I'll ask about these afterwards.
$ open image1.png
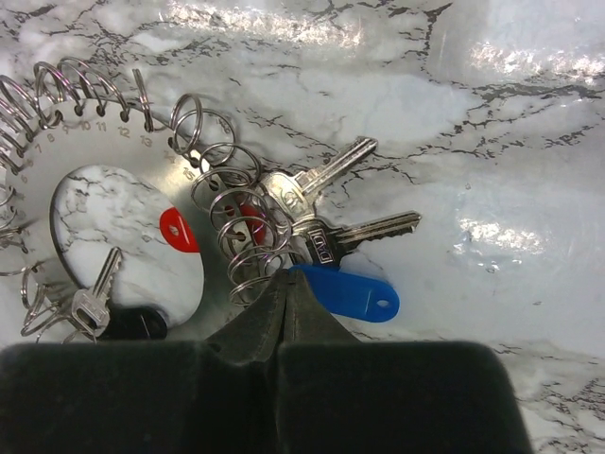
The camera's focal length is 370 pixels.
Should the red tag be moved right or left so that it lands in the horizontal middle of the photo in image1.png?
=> right
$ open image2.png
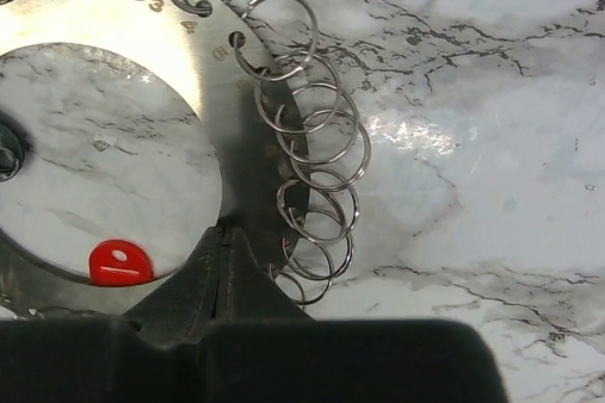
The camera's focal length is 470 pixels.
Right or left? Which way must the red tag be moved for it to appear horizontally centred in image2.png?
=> right
